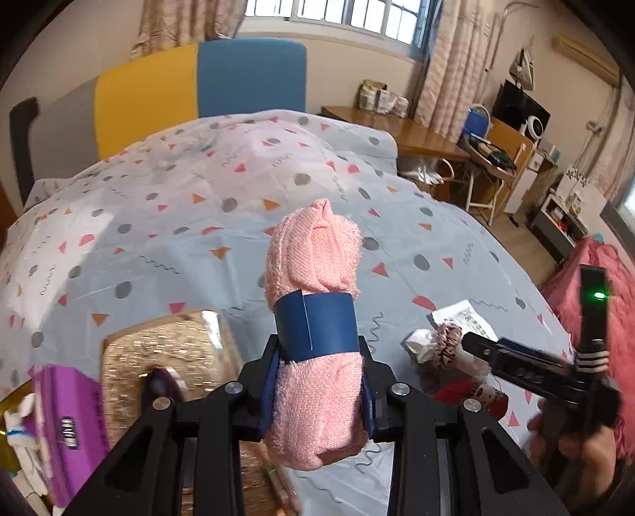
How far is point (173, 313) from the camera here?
10.49 inches

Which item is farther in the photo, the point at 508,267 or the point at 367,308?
the point at 508,267

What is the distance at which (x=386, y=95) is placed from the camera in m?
0.949

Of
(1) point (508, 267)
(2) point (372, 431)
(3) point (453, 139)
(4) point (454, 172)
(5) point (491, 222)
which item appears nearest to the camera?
(2) point (372, 431)

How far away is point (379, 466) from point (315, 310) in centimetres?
21.1

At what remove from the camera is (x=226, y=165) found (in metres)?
0.444

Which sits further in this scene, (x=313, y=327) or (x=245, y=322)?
(x=245, y=322)

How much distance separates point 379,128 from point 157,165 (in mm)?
790

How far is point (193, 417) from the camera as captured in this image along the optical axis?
0.208ft

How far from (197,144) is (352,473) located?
0.743 meters

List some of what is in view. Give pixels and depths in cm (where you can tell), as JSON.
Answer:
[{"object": "blue band", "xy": [316, 326]}, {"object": "gold tray", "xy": [167, 357], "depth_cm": 13.9}, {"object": "table", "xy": [159, 238], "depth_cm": 34.6}]

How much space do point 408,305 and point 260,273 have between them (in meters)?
0.209

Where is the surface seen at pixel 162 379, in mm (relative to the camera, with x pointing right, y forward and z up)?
(-102, 129, -68)

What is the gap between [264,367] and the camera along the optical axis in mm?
90

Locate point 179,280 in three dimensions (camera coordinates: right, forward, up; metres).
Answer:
(-0.181, 0.289, -0.004)

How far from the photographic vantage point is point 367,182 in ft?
1.645

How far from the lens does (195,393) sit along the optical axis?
0.129 metres

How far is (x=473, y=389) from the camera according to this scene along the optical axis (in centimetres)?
21.5
